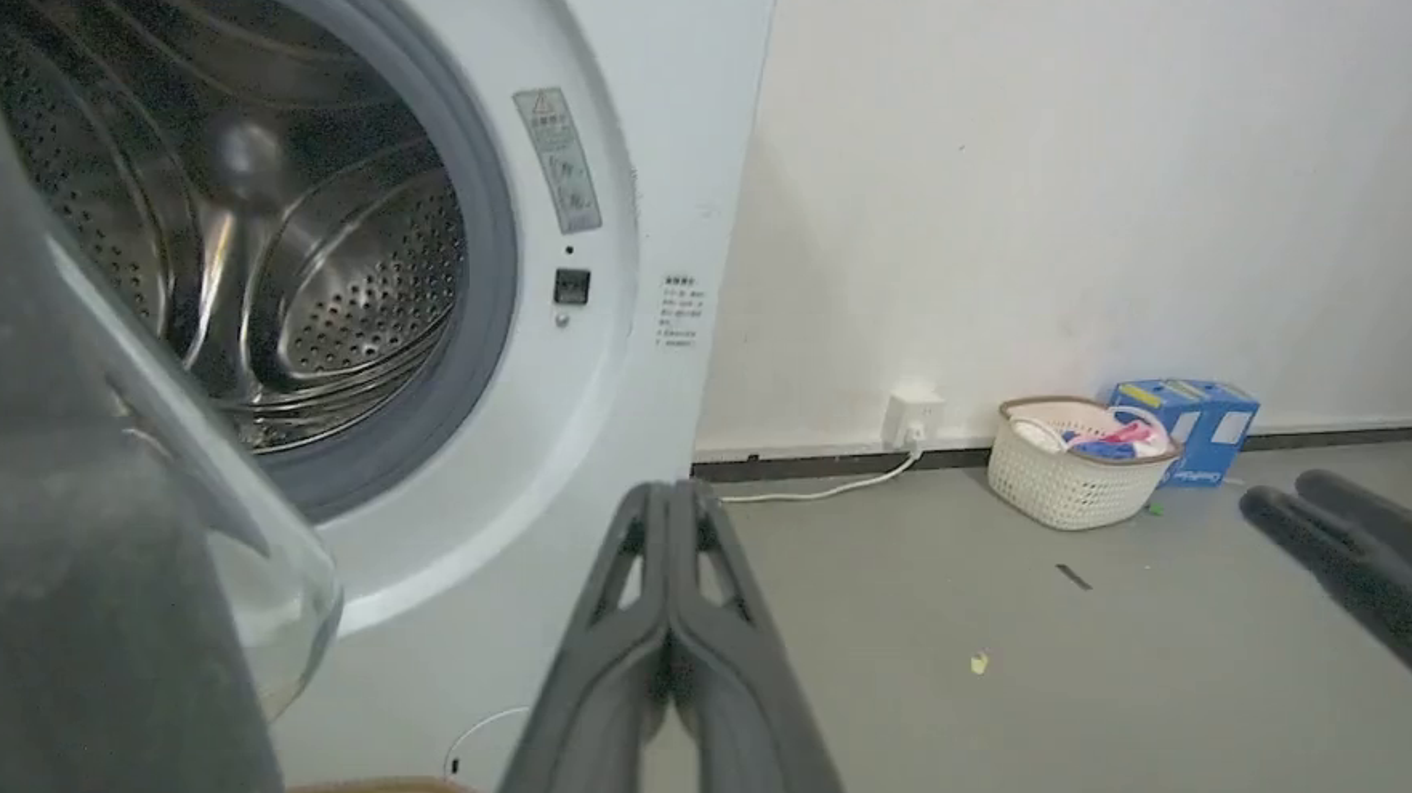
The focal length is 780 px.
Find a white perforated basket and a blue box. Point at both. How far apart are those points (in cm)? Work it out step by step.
White perforated basket: pixel (1076, 491), depth ≈ 127.9 cm
Blue box: pixel (1204, 410), depth ≈ 145.0 cm
Offset in the image plane ≈ 36.4 cm
Depth offset = 145.0 − 127.9 = 17.1 cm
Total distance = √(offset in the image plane² + depth offset²) = √(36.4² + 17.1²) = 40.2 cm
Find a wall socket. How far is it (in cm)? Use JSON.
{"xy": [912, 402], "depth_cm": 132.8}
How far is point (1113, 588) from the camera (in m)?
1.176
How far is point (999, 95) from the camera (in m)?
1.112
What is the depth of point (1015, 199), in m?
1.212
